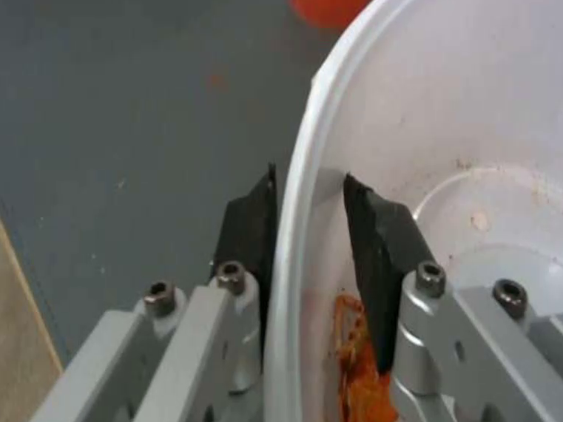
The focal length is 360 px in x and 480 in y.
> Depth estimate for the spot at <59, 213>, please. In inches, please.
7.2 inches.
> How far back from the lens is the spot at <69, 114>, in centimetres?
20.7 centimetres.
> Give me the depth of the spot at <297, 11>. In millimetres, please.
240 millimetres.
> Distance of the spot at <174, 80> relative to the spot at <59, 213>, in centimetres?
8.4 centimetres.
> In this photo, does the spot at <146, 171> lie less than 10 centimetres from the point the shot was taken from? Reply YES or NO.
NO.
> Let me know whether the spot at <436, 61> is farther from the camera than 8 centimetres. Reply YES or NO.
YES.
